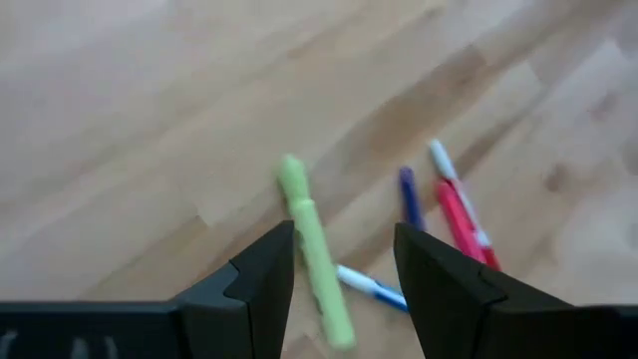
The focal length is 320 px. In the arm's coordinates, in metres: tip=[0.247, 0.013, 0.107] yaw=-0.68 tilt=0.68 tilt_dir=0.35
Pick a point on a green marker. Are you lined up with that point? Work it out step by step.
Green marker: at (314, 250)
Spot straight below the gripper: (273, 246)
Error right in the image ≈ 0.023 m
Error up in the image ≈ -0.002 m
Image right, in the arm's axes = (cos(yaw), sin(yaw)) = (cos(-0.68), sin(-0.68)) = (0.778, -0.629)
Image up, in the arm's axes = (-sin(yaw), cos(yaw)) = (0.629, 0.778)
Move = error right · image right + error up · image up = 0.023 · (0.778, -0.629) + (-0.002) · (0.629, 0.778) = (0.017, -0.016) m
Target = tip + move = (0.247, 0.013) + (0.017, -0.016) = (0.264, -0.003) m
Length of the move = √(0.017² + (-0.016)²) = 0.023 m
Lined up (within 0.02 m)? 0.023 ≥ 0.02, so no
